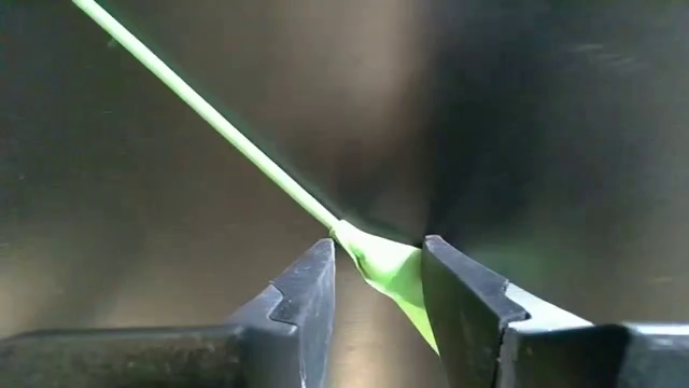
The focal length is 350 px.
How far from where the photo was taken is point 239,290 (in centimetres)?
12.3

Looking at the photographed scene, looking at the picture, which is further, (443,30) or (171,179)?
(171,179)

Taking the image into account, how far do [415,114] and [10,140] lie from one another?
0.150 meters

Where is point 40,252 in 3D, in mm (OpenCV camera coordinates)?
(-132, 24, 147)

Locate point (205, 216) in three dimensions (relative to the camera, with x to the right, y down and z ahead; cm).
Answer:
(-4.8, 0.7, 11.6)

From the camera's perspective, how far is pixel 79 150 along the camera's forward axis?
12.4 centimetres

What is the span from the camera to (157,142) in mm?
112

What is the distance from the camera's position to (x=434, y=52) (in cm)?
8.7

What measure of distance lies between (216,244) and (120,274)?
5.4 centimetres

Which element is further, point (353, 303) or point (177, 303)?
point (177, 303)

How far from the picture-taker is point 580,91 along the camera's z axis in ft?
0.271

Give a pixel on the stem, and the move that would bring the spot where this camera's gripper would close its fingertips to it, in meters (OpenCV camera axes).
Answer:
[229, 132], offset (-0.046, -0.038, -0.005)

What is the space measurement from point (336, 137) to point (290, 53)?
0.026 m

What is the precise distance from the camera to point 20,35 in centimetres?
11.3

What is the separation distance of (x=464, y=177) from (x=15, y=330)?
0.725 feet

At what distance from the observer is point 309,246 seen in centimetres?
11.0

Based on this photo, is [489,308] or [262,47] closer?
[489,308]

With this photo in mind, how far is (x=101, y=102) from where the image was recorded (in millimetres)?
113
